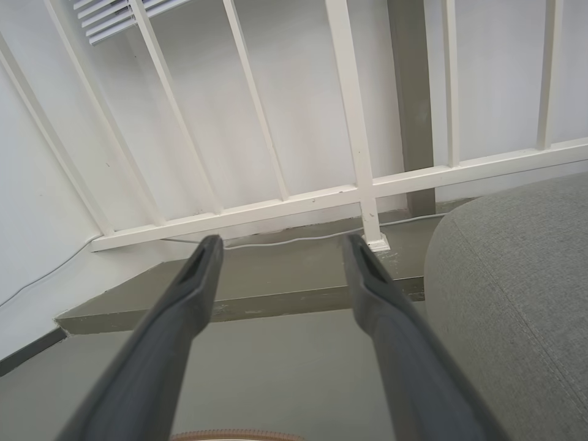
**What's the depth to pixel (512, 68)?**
30.1in.

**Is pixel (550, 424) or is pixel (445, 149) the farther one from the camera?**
Pixel (445, 149).

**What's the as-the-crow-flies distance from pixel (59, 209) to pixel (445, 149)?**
44.5in.

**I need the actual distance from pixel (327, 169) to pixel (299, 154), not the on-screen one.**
4.1in.

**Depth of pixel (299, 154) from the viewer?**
38.1in.

